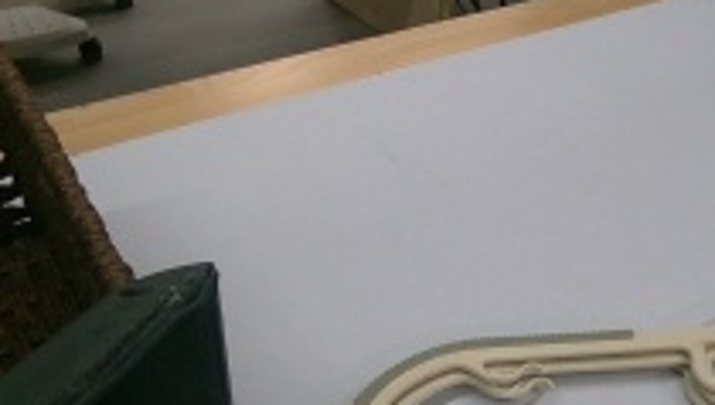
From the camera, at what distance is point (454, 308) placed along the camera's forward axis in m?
0.334

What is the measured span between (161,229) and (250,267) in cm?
5.6

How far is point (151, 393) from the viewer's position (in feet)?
0.263

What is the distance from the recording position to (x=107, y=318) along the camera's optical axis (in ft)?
0.280

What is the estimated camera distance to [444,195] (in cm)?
40.6

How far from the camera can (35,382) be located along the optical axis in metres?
0.072

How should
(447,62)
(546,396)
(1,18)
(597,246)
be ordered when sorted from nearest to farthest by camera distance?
(546,396)
(597,246)
(447,62)
(1,18)

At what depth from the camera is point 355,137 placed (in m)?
0.460

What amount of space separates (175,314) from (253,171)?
0.350m

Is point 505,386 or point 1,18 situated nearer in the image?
point 505,386

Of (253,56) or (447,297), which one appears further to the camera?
(253,56)

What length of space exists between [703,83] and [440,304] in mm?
306

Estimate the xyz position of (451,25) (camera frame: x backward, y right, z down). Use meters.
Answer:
(-0.646, 0.083, -0.153)

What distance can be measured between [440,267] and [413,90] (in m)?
0.184

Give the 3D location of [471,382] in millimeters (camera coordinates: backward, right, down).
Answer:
(-297, 47, 74)

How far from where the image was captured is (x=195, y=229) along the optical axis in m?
0.389

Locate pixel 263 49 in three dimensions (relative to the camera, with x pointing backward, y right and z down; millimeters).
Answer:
(-1990, -229, -390)

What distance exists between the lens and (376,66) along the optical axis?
1.902 feet

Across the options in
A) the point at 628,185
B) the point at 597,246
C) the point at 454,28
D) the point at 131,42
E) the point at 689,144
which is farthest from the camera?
the point at 131,42

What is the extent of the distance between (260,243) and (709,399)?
222 mm

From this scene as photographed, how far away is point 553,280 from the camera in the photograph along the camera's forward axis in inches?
13.65

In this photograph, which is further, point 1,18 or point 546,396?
point 1,18

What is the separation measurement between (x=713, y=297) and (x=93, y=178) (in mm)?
331
